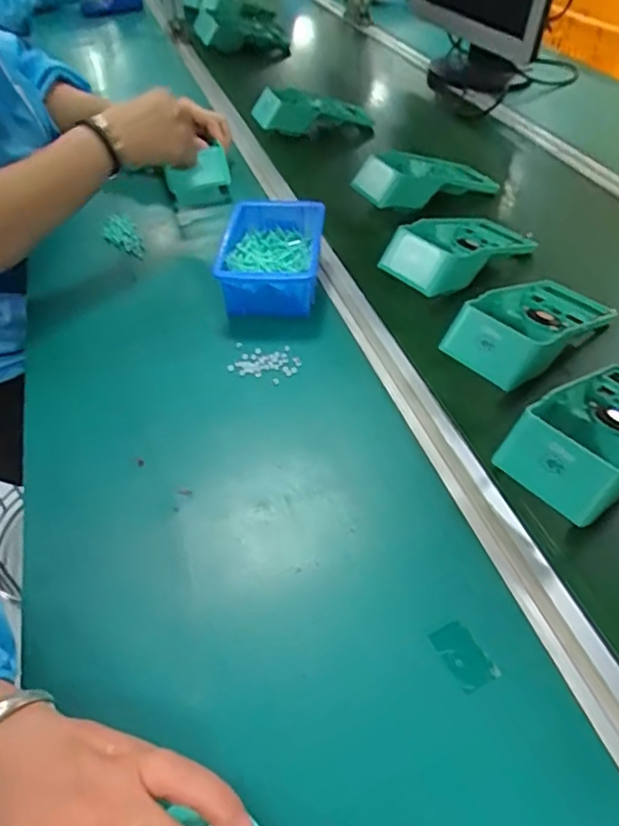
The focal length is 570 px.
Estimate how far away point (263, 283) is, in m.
0.573
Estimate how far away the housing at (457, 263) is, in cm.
62.5
